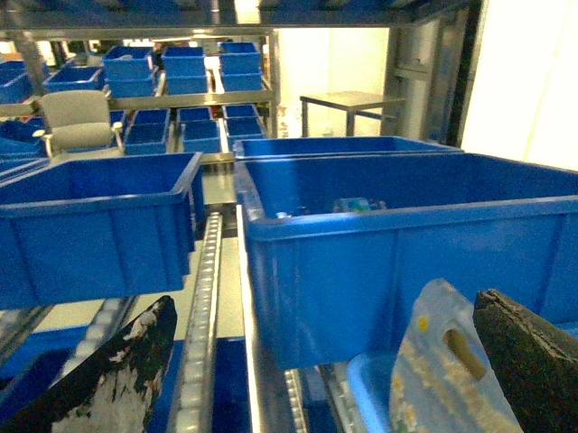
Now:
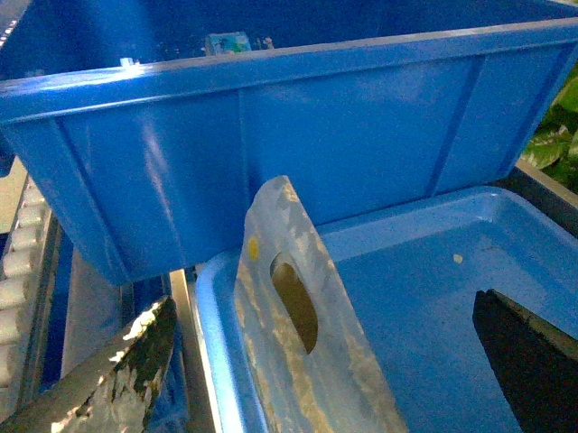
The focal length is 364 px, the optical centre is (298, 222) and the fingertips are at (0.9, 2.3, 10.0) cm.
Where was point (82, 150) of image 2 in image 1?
[305, 260]
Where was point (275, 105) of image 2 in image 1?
[418, 241]
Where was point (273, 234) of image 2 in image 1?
[440, 310]
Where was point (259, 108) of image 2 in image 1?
[408, 243]
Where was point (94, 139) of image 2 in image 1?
[314, 254]
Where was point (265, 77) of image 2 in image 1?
[415, 223]
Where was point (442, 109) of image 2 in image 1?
[537, 251]
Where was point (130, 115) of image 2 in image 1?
[337, 241]
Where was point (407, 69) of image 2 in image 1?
[507, 222]
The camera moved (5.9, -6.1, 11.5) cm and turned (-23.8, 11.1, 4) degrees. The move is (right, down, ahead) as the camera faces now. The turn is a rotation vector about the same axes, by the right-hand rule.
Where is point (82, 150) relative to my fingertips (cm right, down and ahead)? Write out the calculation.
Same point in image 1: (305, 260)
Lens distortion: small
Without the rotation = (305, 260) rotated by (23.8, -11.1, -4) degrees = (229, 106)
Parallax in x = 229 − 82 = 147 px
Pixels from centre = 229 − 298 = -69 px
Depth = (focal length × move right − pixels from centre × move ahead) / parallax = (364 × 5.9 − (-69) × 11.5) / 147 = (2147.6 − (-793.5)) / 147 = 2941.1 / 147 = 20.0 cm
Right of the camera = (x − centre x) × depth / focal length = (82 − 298) × 20.0 / 364 = -11.9 cm
Down from the camera = (y − centre y) × depth / focal length = (150 − 222) × 20.0 / 364 = -4.0 cm
Offset = (right, down, depth) − fingertips = (-11.9, -4.0, 20.0) − (0.9, 2.3, 10.0) = (-12.8, -6.3, 10.0) cm
If I closed now, would that point be between the fingertips? no
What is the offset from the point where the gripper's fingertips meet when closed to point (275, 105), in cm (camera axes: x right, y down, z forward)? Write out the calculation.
Same point in image 1: (418, 241)
Lens distortion: small
Without the rotation = (418, 241) rotated by (23.8, -11.1, -4) degrees = (344, 80)
Parallax in x = 344 − 275 = 69 px
Pixels from centre = 344 − 298 = 46 px
Depth = (focal length × move right − pixels from centre × move ahead) / parallax = (364 × 5.9 − 46 × 11.5) / 69 = (2147.6 − 529) / 69 = 1618.6 / 69 = 23.5 cm
Right of the camera = (x − centre x) × depth / focal length = (275 − 298) × 23.5 / 364 = -1.5 cm
Down from the camera = (y − centre y) × depth / focal length = (105 − 222) × 23.5 / 364 = -7.6 cm
Offset = (right, down, depth) − fingertips = (-1.5, -7.6, 23.5) − (0.9, 2.3, 10.0) = (-2.4, -9.9, 13.5) cm
If I closed now, would that point be between the fingertips? no
